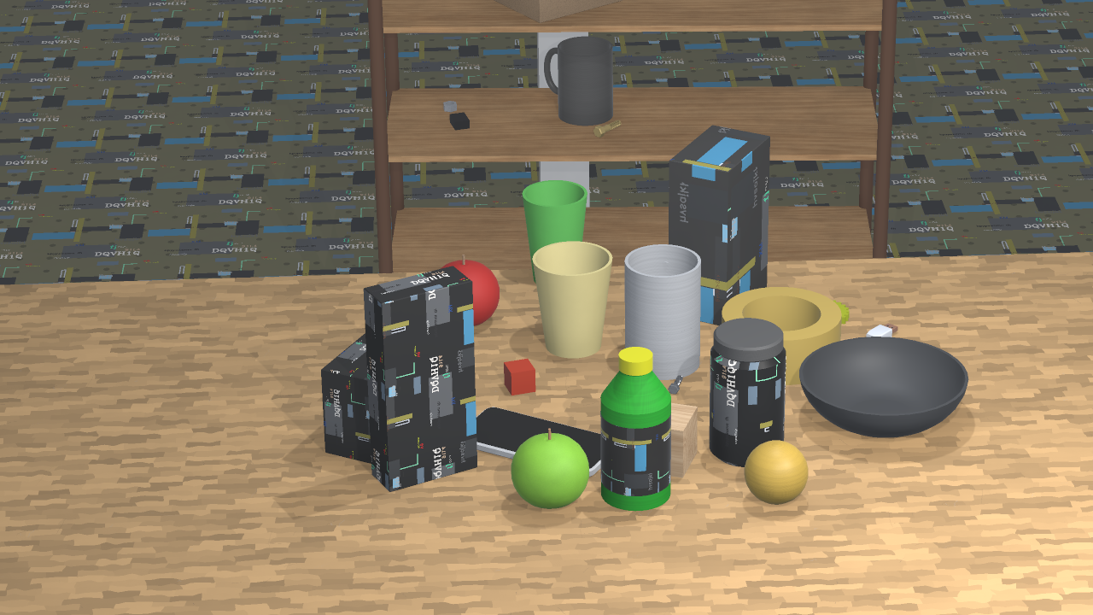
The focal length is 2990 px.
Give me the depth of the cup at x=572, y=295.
2.87 metres
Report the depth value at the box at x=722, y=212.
2.91 metres
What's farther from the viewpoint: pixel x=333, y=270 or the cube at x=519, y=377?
pixel x=333, y=270
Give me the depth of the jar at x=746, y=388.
2.67 metres
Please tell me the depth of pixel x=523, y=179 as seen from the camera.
5.38 metres
